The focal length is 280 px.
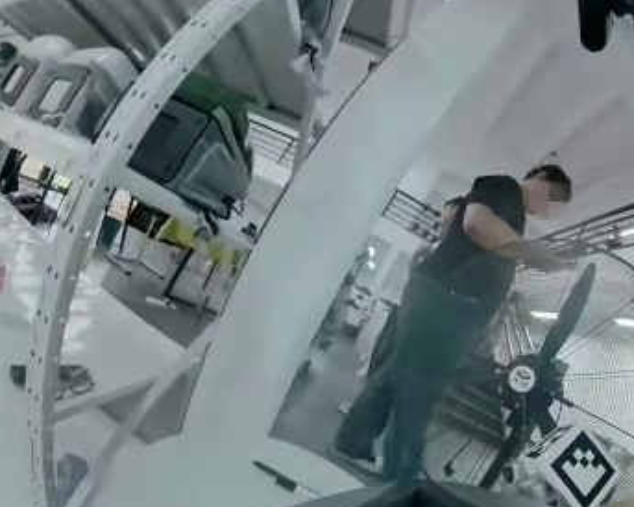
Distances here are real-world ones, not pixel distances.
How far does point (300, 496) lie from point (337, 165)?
77.1cm

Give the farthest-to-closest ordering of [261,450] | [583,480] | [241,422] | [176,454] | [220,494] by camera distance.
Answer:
[241,422] → [261,450] → [176,454] → [220,494] → [583,480]

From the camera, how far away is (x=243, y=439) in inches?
19.63

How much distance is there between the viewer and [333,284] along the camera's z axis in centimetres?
73.5

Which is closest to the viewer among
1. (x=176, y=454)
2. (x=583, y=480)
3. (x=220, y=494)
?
(x=583, y=480)

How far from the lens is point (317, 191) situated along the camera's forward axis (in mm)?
780

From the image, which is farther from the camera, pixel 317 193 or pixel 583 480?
pixel 317 193

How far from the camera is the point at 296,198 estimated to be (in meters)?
0.785

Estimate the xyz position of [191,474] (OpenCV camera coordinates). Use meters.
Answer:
(-0.226, 0.321, 0.360)

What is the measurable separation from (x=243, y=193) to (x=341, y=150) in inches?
10.92

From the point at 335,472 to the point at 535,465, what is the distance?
1.585ft

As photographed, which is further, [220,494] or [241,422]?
[241,422]

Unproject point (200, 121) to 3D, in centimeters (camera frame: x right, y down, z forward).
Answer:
(-22.9, -25.7, 56.2)

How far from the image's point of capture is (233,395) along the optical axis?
0.719 meters

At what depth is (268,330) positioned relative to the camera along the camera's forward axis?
0.732m

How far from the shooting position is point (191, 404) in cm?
73.6

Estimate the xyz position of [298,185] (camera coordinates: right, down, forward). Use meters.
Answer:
(-0.051, -0.179, 0.791)

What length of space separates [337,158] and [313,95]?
0.172 m

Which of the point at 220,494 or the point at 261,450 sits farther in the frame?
the point at 261,450

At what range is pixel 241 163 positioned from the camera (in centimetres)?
69.0

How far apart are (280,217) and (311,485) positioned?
2.084 ft

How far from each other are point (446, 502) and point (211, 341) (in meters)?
0.790

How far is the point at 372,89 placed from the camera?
817mm
